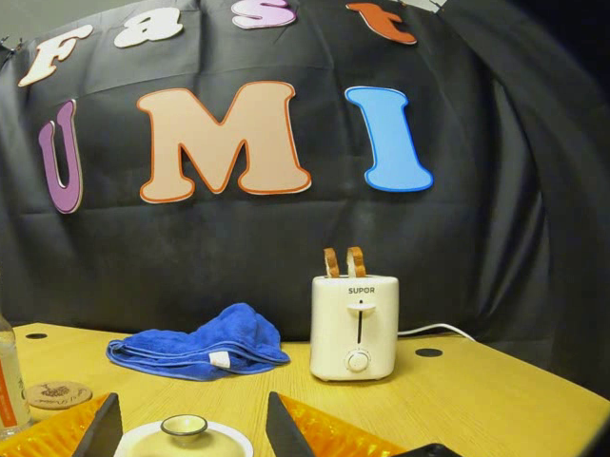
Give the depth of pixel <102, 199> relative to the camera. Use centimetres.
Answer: around 63.8 cm
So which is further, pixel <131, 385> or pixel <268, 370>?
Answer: pixel <268, 370>
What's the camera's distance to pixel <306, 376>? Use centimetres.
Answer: around 44.5 cm
